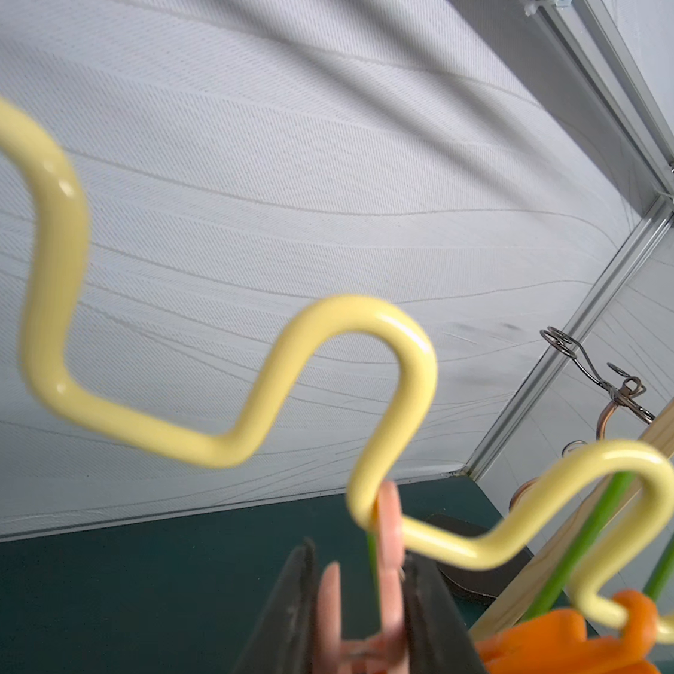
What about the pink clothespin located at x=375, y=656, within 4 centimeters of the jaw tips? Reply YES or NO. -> YES
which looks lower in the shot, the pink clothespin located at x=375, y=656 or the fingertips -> the pink clothespin located at x=375, y=656
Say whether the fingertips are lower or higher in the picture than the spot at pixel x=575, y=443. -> lower
